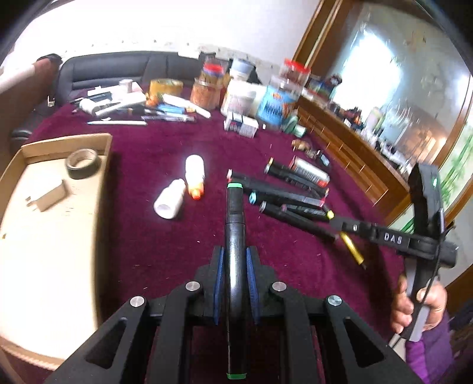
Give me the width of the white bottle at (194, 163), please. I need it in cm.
The physical width of the white bottle at (194, 163) comes out to 2.7 cm.
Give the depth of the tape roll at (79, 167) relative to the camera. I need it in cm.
Relative to the camera, the tape roll at (79, 167) sits at a depth of 18.0 cm.
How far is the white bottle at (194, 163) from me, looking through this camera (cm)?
Relative to the camera, the white bottle at (194, 163) sits at a depth of 25.6 cm.
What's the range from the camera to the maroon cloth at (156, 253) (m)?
In this image, the depth of the maroon cloth at (156, 253) is roughly 0.174 m.
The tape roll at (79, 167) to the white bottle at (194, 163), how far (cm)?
The 3D distance between the tape roll at (79, 167) and the white bottle at (194, 163) comes to 17.4 cm.
